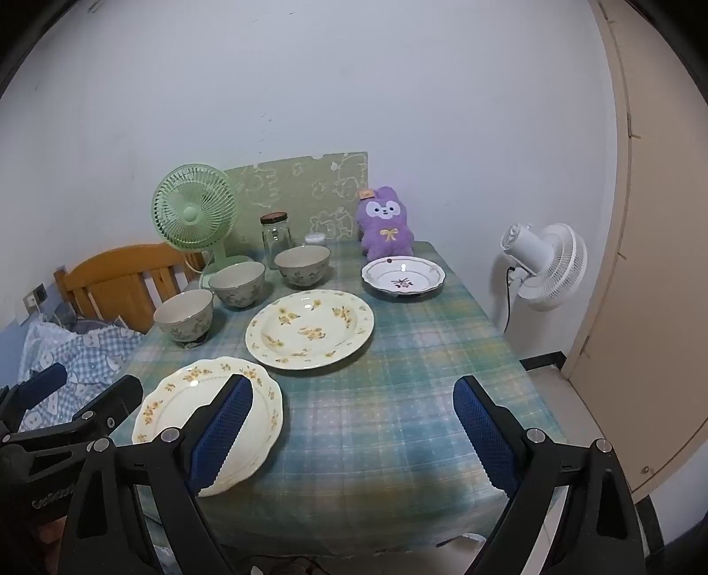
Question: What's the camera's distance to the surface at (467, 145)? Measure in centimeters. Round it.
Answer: Around 66 centimeters.

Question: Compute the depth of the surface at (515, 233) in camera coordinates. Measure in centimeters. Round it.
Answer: Around 65 centimeters.

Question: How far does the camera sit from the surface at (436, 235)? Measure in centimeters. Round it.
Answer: Around 81 centimeters.

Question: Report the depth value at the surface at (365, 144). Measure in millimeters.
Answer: Around 666 millimeters.

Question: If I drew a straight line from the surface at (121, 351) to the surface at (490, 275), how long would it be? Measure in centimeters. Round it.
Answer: Around 139 centimeters.

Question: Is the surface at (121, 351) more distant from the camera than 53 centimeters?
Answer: Yep.

